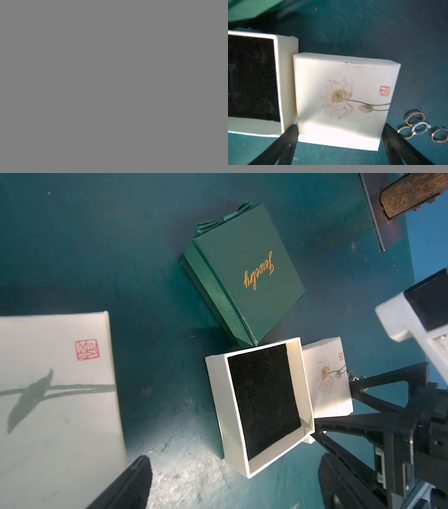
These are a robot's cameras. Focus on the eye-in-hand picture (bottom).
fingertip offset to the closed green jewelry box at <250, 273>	0.4 inches to the right, 2.4 inches up and 3.8 inches forward
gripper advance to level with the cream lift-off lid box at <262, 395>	2.9 inches
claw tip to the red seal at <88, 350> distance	3.3 inches
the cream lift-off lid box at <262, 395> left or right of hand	right
